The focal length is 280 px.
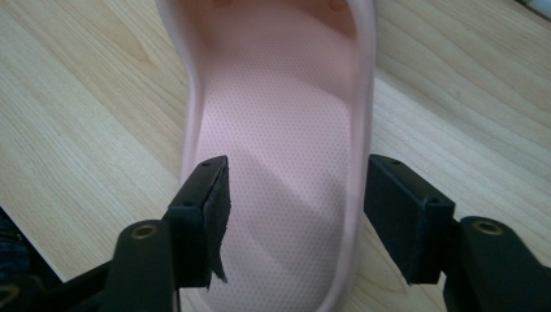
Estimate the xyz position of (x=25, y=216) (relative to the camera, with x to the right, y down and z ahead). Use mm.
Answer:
(-145, 35, 163)

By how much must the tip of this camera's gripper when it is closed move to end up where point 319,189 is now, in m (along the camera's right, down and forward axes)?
(0.010, 0.008, 0.010)

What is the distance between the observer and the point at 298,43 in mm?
146

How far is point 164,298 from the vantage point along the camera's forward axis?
1.87 inches

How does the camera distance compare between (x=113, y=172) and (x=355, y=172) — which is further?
(x=113, y=172)

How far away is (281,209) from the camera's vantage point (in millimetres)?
122

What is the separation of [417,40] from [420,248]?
13.9 centimetres

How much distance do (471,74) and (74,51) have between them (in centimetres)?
24.4

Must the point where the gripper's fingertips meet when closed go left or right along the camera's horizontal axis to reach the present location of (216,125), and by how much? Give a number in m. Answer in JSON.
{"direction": "left", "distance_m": 0.036}

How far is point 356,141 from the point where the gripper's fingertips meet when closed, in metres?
0.03

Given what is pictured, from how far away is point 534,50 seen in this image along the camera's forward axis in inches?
6.19

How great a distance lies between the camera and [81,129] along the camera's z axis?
0.561 ft

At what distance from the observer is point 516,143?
0.15m

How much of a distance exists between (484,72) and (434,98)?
3.2 centimetres

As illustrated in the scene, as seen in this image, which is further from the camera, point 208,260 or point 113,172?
point 113,172

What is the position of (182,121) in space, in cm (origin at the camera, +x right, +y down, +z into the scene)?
(-5.4, -2.0, 16.6)

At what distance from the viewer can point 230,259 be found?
0.12 m

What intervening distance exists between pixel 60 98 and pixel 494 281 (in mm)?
224

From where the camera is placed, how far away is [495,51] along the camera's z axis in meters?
0.16

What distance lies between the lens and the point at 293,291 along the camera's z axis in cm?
11.5

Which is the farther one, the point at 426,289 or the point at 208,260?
the point at 426,289

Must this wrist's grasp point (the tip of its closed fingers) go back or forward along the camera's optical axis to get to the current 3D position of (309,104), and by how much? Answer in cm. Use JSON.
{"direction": "forward", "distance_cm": 2.1}

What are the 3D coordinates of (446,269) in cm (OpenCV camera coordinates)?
(4.2, 2.8, 6.9)

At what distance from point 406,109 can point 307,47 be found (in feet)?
0.21

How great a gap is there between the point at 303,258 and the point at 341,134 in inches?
2.21

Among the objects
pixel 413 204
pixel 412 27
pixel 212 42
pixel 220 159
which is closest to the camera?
pixel 413 204

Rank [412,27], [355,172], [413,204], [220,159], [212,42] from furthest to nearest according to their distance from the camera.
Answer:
[412,27] > [212,42] > [355,172] > [220,159] > [413,204]
